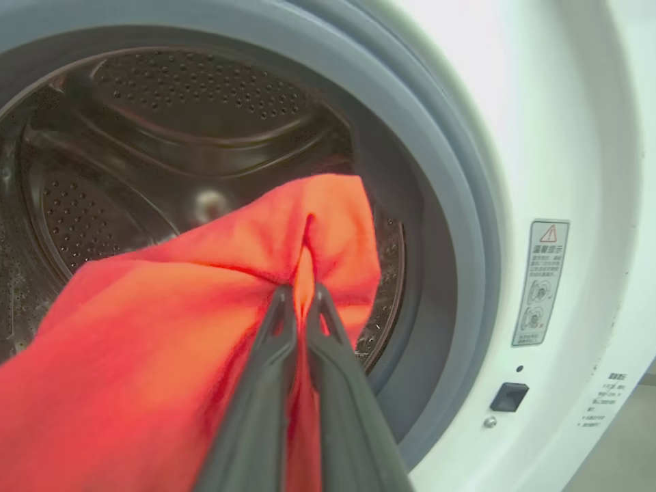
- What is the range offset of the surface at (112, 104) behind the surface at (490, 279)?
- about 20.7 cm
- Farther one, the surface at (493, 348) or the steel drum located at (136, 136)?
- the steel drum located at (136, 136)
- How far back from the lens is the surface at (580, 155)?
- about 18.1 cm
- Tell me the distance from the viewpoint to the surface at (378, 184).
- about 22.0 cm
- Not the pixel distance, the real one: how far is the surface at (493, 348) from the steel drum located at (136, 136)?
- about 46.0 cm
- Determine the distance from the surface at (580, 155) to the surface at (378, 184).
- about 10.5 cm
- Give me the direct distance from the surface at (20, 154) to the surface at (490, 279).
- about 54.2 cm
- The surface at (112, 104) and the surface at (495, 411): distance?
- about 51.0 cm
